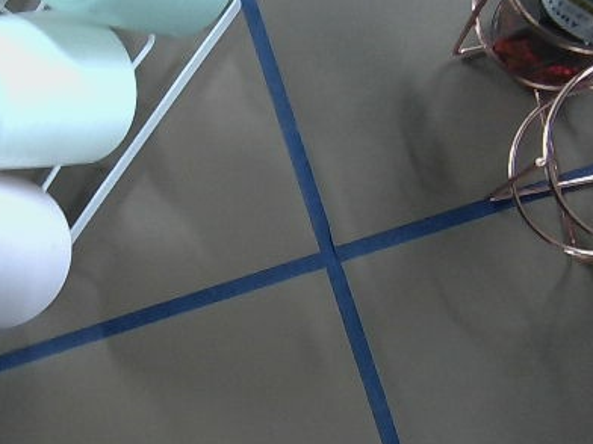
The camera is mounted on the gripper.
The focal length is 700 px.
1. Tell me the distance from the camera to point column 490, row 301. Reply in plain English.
The camera depth at point column 490, row 301 is 41.4 centimetres.
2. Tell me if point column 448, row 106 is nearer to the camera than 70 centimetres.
Yep.
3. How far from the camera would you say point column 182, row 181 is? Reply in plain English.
Point column 182, row 181 appears at a camera distance of 42.9 centimetres.
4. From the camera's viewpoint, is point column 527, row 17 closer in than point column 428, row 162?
Yep.
